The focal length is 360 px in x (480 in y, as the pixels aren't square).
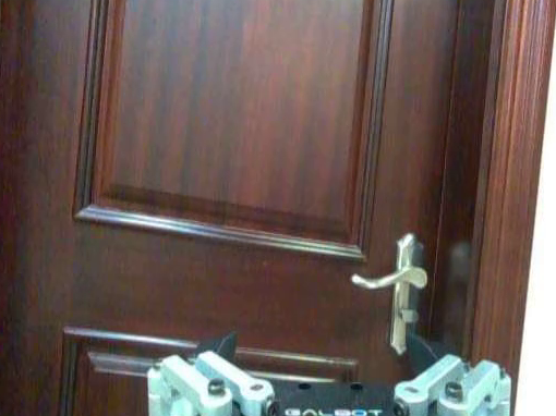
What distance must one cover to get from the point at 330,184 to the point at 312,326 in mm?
173

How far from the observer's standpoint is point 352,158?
56.7cm

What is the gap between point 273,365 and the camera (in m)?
0.567

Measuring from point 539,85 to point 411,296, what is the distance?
0.929 feet

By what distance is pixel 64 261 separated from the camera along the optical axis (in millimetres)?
552

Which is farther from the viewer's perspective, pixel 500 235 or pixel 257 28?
pixel 257 28

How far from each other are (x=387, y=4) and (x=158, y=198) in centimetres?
42.3

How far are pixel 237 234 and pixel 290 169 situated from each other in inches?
4.44

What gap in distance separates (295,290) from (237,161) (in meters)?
0.177

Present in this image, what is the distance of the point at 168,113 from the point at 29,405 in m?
0.385

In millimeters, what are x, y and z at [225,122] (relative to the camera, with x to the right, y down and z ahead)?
(-79, -97, 559)

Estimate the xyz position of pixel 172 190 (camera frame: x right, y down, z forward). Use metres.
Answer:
(-0.157, -0.020, 0.558)

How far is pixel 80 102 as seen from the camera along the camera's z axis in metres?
0.548

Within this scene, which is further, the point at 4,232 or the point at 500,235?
the point at 4,232

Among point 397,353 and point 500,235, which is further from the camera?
point 397,353

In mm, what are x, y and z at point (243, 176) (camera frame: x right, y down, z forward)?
(-51, -35, 562)

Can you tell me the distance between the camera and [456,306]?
501 millimetres

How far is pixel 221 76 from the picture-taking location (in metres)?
0.557

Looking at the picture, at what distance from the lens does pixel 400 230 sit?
570mm

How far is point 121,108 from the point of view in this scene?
21.69 inches

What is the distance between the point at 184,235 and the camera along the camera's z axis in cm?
56.0
